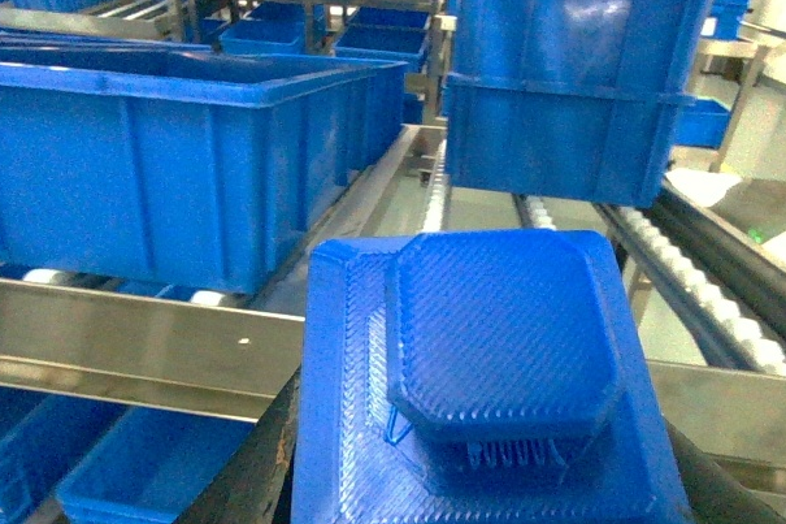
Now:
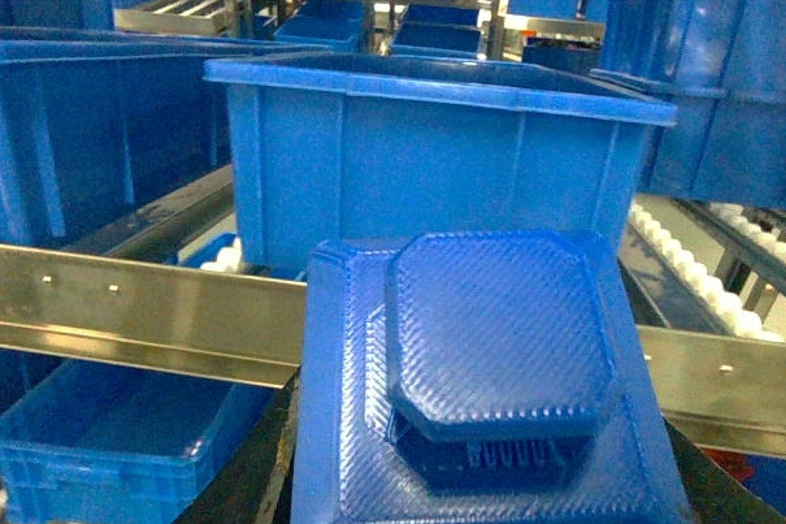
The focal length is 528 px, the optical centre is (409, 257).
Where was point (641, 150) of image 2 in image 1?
[248, 131]
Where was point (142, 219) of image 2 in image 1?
out of view
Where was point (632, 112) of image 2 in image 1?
[214, 92]
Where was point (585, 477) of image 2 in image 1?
on the gripper
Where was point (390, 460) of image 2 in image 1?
moved
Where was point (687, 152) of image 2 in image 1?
[497, 145]
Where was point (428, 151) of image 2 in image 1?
[45, 135]
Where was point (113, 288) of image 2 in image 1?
out of view
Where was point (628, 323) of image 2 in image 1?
on the gripper
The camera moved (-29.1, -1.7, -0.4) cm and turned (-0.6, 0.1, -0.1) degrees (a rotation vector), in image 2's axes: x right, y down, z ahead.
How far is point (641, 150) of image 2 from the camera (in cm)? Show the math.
Match in image 1: (248, 131)
Lens distortion: small
Without the rotation = (248, 131) rotated by (0.6, -0.1, 0.1) degrees = (247, 125)
Parallax in x = 247 − 641 = -394 px
Pixels from centre = 247 − 409 = -162 px
Depth = (focal length × move right − pixels from centre × move ahead) ÷ parallax = (528 × (-29.1) − (-162) × (-0.4)) ÷ (-394) = (-15364.8 − 64.8) ÷ (-394) = -15429.6 ÷ (-394) = 39.2 cm
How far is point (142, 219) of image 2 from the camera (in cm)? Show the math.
Match in image 1: out of view, so can't triangulate
Depth by eye ≈ 48.9 cm
